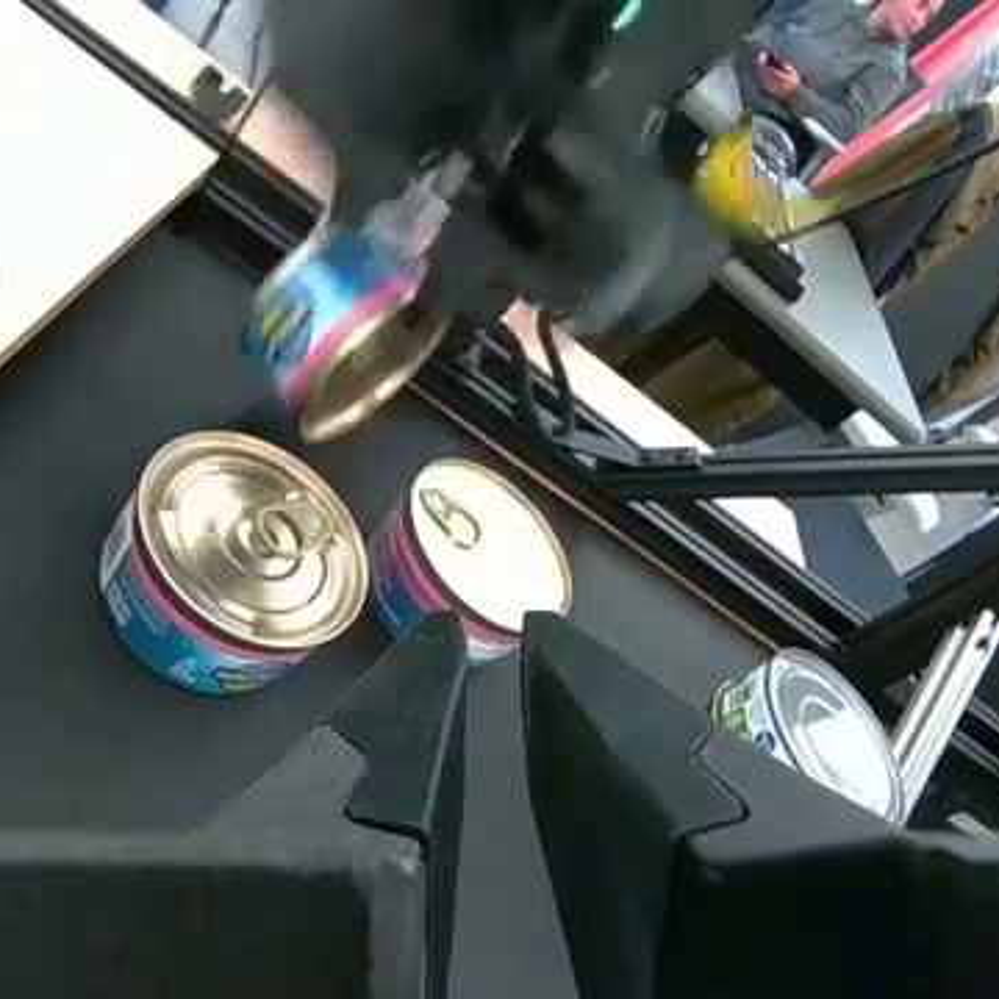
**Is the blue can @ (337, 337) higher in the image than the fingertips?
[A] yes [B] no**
[A] yes

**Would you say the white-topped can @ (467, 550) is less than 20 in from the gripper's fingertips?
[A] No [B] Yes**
[B] Yes

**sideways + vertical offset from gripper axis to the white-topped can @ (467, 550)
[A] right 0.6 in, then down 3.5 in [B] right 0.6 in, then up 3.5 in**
[A] right 0.6 in, then down 3.5 in

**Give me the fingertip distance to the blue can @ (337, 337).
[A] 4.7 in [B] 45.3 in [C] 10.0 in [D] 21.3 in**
[C] 10.0 in

